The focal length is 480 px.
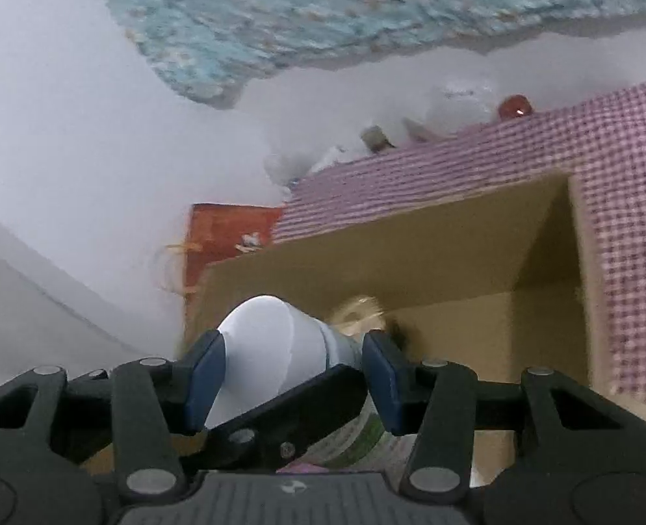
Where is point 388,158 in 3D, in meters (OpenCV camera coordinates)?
(0.071, -0.111, 0.513)

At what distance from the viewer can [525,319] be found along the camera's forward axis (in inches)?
12.71

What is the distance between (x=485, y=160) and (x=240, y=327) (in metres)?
0.347

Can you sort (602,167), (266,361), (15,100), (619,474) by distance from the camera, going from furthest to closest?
(15,100) → (602,167) → (266,361) → (619,474)

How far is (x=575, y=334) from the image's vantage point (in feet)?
0.962

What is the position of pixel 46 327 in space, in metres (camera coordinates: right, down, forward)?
(-0.650, 0.166, 1.016)

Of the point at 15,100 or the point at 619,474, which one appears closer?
the point at 619,474

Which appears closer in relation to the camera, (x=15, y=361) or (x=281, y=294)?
(x=281, y=294)

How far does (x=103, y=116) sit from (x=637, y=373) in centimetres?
94.3

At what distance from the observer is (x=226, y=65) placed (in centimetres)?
98.4

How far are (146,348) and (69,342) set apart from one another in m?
0.220

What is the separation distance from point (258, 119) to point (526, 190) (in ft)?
3.145

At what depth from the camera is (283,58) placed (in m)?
0.937

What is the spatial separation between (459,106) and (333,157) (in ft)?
1.066

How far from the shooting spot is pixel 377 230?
31.7cm

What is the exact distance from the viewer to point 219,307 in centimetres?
39.0

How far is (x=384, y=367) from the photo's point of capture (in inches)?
4.28

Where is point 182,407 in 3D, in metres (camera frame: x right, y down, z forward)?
(-0.028, 0.030, 0.093)

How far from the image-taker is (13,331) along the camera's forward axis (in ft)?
3.134

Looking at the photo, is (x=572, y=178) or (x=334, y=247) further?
(x=334, y=247)

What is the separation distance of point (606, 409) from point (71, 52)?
39.81 inches

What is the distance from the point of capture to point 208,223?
3.092 feet

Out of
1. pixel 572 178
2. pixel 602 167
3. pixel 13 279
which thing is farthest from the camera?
pixel 13 279
